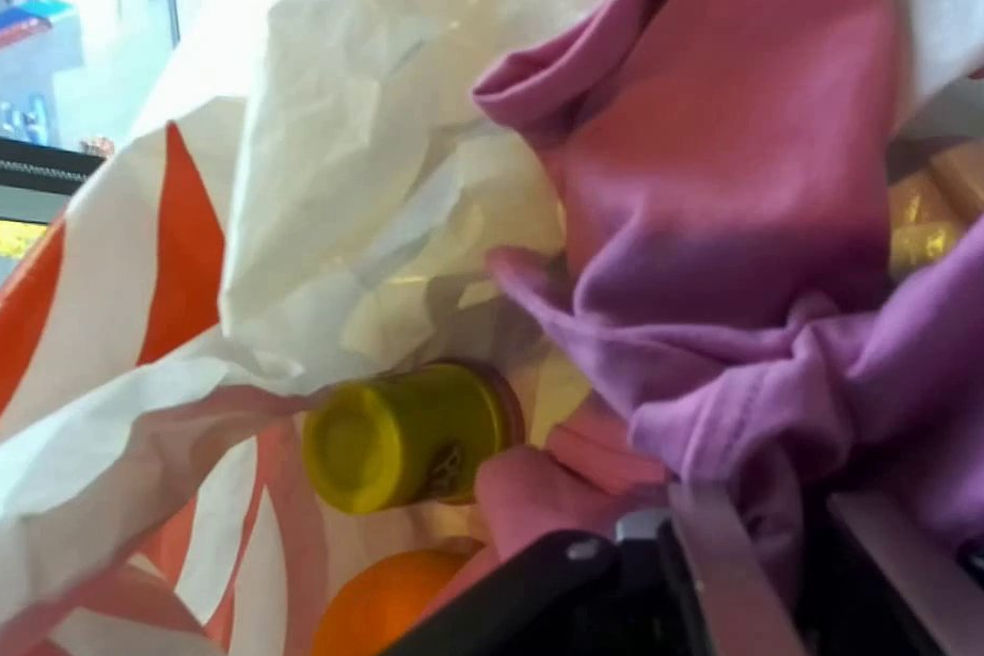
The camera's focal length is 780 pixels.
How long is the yellow tub? I need it in centimetres. Round it. Format: JSON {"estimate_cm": 7}
Looking at the yellow tub, how wide is it? I need it in centimetres. Round it. Format: JSON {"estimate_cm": 4}
How far away does the yellow tub sit from the point where this was shot? I need it in centimetres. Round it. Format: JSON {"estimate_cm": 22}
